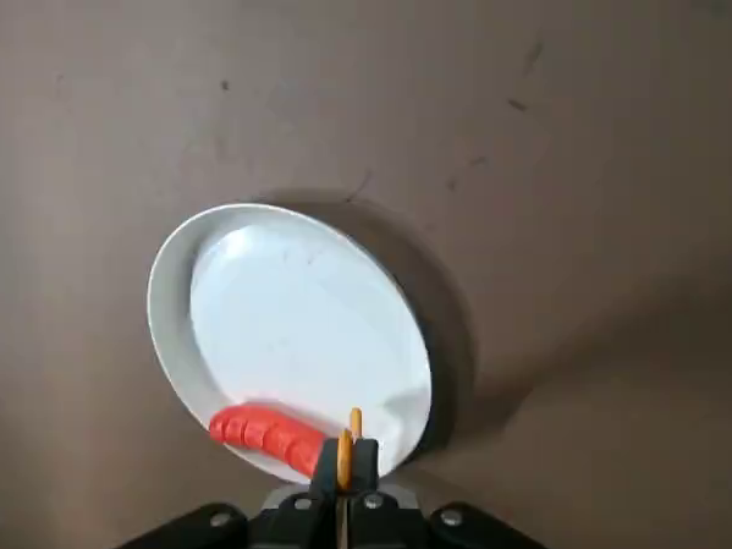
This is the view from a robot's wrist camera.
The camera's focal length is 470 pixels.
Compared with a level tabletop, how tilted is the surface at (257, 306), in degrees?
1
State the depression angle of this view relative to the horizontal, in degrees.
59
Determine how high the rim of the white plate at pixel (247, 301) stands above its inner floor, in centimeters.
1.6
